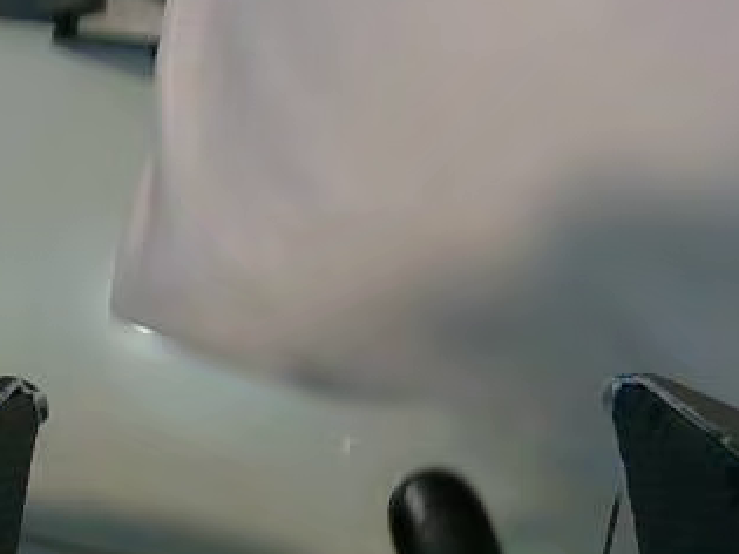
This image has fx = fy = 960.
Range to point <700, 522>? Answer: Approximately 0.095 meters
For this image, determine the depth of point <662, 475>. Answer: Approximately 0.104 meters
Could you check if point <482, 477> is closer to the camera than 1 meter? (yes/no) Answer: Yes
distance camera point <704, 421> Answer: Approximately 0.096 meters
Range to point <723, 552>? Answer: Approximately 0.089 meters
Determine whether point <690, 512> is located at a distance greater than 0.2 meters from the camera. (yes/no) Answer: No
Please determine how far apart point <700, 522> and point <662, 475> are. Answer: Approximately 0.009 meters
